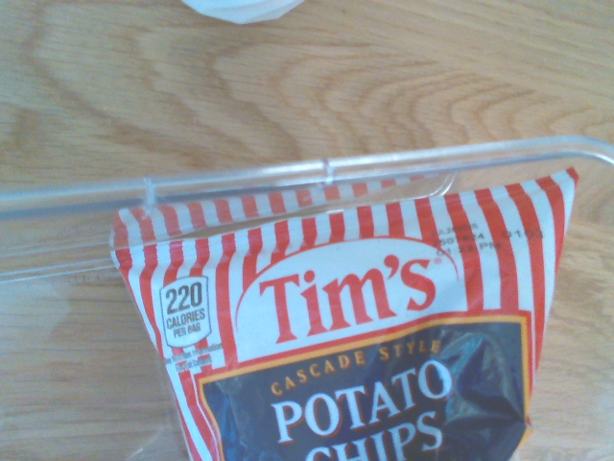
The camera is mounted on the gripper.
the spot at pixel x=121, y=374 range from camera ... 7.1 inches
measured depth of the spot at pixel x=311, y=70 ... 8.1 inches
the spot at pixel x=59, y=256 camera range ... 6.9 inches
the spot at pixel x=122, y=107 depth from viewpoint ... 7.2 inches
